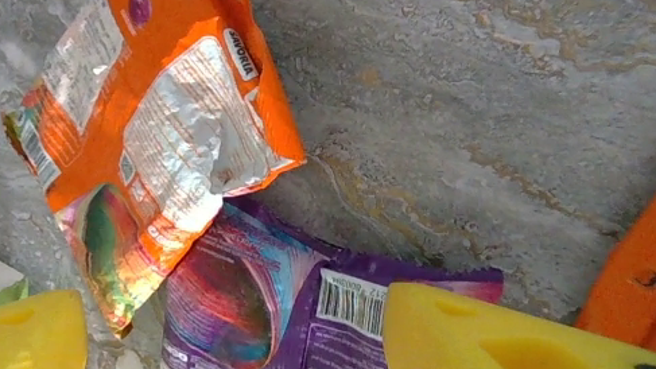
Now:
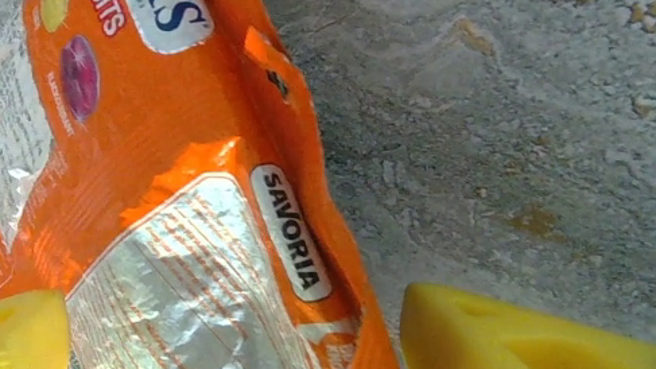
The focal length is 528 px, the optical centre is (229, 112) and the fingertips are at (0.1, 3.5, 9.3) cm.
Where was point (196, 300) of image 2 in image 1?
[197, 103]
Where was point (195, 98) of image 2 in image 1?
[198, 5]
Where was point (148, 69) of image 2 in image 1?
out of view
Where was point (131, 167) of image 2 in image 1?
[166, 40]
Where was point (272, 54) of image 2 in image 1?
out of view
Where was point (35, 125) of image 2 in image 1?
[112, 38]
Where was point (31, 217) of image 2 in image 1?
[105, 93]
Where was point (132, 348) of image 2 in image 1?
[166, 129]
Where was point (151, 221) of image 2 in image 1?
[177, 63]
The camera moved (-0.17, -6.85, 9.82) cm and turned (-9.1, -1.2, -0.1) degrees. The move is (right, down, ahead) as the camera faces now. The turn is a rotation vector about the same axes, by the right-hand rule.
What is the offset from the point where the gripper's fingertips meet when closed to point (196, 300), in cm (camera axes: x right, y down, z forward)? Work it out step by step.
Match in image 1: (197, 103)
Lens distortion: small
With the camera's turn undone = (197, 103) rotated by (9.1, 1.2, 0.1) degrees = (208, 18)
Disparity in y = 18 - 300 = -282 px
Pixels from centre = 18 - 112 = -94 px
Depth = (focal length · move down - pixels from centre · move ahead) / disparity = (528 · (-6.85) - (-94) · 9.82) / (-282) = (-3616.8 - (-923.08)) / (-282) = -2693.72 / (-282) = 9.6 cm
Right of the camera = (x - centre x) · depth / focal length = (196 - 229) · 9.6 / 528 = -0.6 cm
Down from the camera = (y - centre y) · depth / focal length = (300 - 112) · 9.6 / 528 = 3.4 cm
From the fingertips = (right, down, depth) - fingertips = (-0.6, 3.4, 9.6) - (0.1, 3.5, 9.3) = (-0.7, -0.1, 0.3) cm
Is that point where the fingertips would close? yes
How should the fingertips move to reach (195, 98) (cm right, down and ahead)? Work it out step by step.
Match in image 1: (198, 5)
Lens distortion: small
With the camera's turn undone = (198, 5) rotated by (9.1, 1.2, 0.1) degrees = (208, -86)
Disparity in y = -86 - 98 = -184 px
Pixels from centre = -86 - 112 = -198 px
Depth = (focal length · move down - pixels from centre · move ahead) / disparity = (528 · (-6.85) - (-198) · 9.82) / (-184) = (-3616.8 - (-1944.36)) / (-184) = -1672.44 / (-184) = 9.1 cm
Right of the camera = (x - centre x) · depth / focal length = (195 - 229) · 9.1 / 528 = -0.6 cm
Down from the camera = (y - centre y) · depth / focal length = (98 - 112) · 9.1 / 528 = -0.2 cm
From the fingertips = (right, down, depth) - fingertips = (-0.6, -0.2, 9.1) - (0.1, 3.5, 9.3) = (-0.7, -3.7, -0.2) cm
Is that point where the fingertips would close? no
